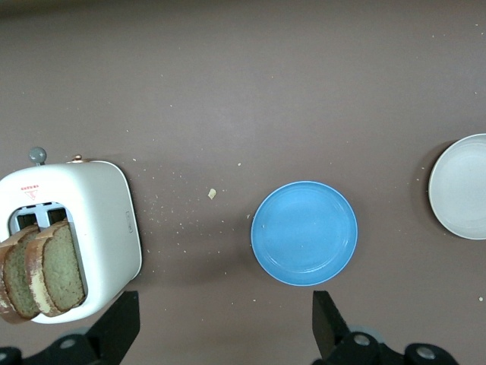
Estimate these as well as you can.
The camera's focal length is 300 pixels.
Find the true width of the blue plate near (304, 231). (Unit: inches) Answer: 8
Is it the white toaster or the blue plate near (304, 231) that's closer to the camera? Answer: white toaster
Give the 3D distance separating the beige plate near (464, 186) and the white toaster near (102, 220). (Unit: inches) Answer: 25
